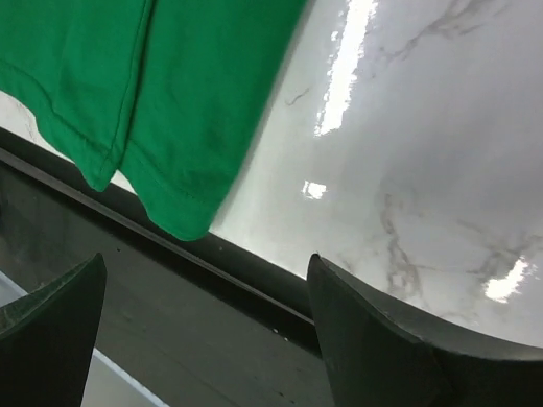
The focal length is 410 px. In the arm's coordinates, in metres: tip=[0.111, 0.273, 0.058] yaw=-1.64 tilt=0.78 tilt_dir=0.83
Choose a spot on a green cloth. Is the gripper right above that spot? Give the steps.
Green cloth: pixel (142, 62)
Going straight down, the gripper lands at: (273, 220)
Gap right in the picture ≈ -0.069 m
Gap up in the picture ≈ 0.065 m
Picture right, in the arm's axes = (cos(yaw), sin(yaw)) = (cos(-1.64), sin(-1.64)) = (-0.069, -0.998)
Picture up, in the arm's axes = (-sin(yaw), cos(yaw)) = (0.998, -0.069)
Move = gap right × picture right + gap up × picture up = -0.069 × (-0.069, -0.998) + 0.065 × (0.998, -0.069) = (0.070, 0.064) m
Target = tip + move = (0.111, 0.273) + (0.070, 0.064) = (0.181, 0.337) m
Length of the move = √(0.070² + 0.064²) = 0.095 m
Lined up (within 0.02 m)? 0.095 ≥ 0.02, so no
